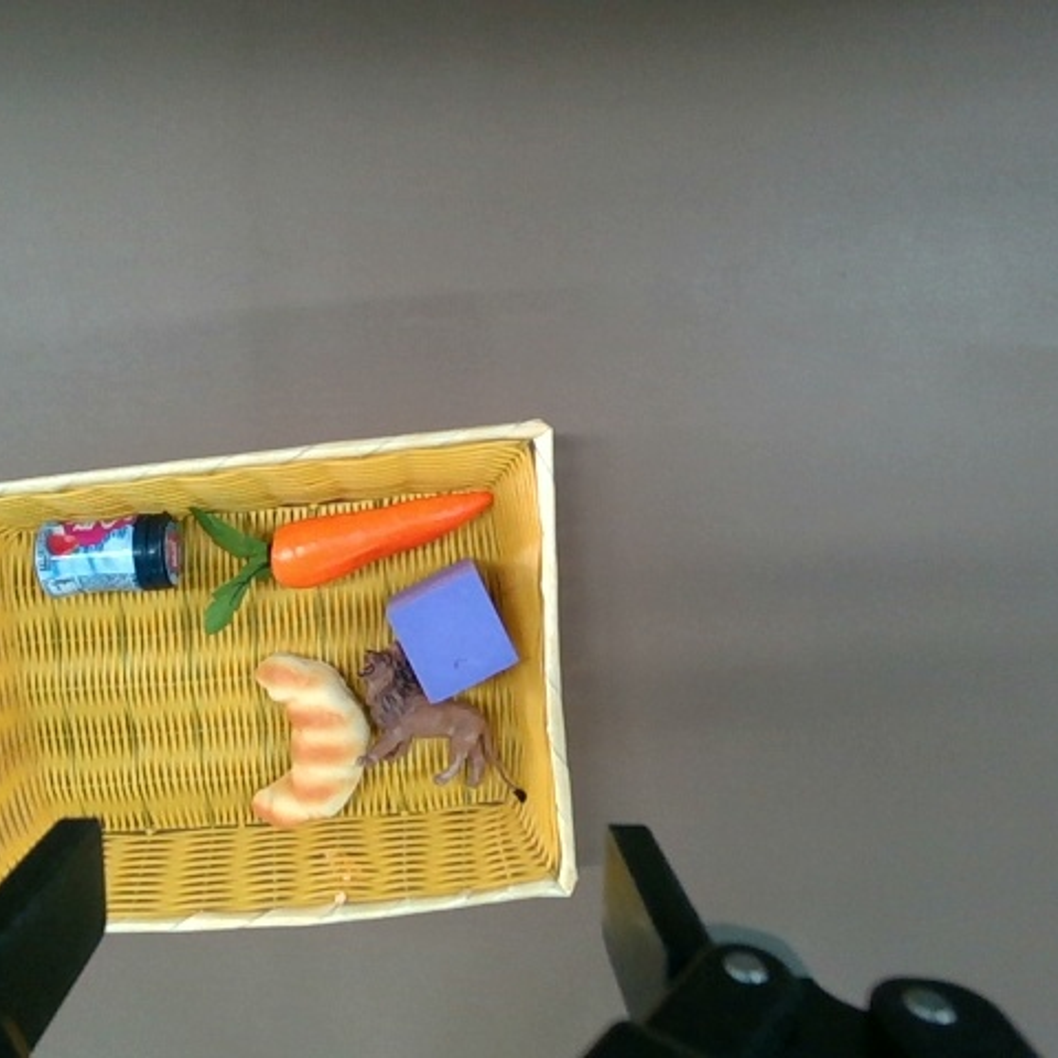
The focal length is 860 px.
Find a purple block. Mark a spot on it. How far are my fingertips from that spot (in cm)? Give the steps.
Where the fingertips would meet: pixel (363, 843), depth ≈ 16.4 cm
Purple block: pixel (446, 622), depth ≈ 50.6 cm
Ahead = object depth − fingertip depth = 50.6 − 16.4 = 34.2 cm
Right of the fingertips ≈ 2.7 cm
Down from the fingertips ≈ -0.6 cm
Straight-line distance = √(ahead² + right² + down²) = √(34.2² + 2.7² + (-0.6)²) = 34.3 cm
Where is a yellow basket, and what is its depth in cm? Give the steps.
Position in the image: (98, 706)
Edges: (219, 459), (271, 925)
Size in the image = √((271 − 219)² + (925 − 459)²) = 469 px
Real size ≈ 29.3 cm
Depth = focal length × real size ÷ size in the image = 860 × 29.3 ÷ 469 = 53.7 cm
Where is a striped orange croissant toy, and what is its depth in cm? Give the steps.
Position in the image: (322, 710)
Edges: (309, 817), (314, 661)
Size in the image = √((314 − 309)² + (817 − 661)²) = 156 px
Real size ≈ 10.2 cm
Depth = focal length × real size ÷ size in the image = 860 × 10.2 ÷ 156 = 56.2 cm
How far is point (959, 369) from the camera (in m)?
0.542
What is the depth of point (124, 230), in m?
0.540
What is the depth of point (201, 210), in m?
0.537
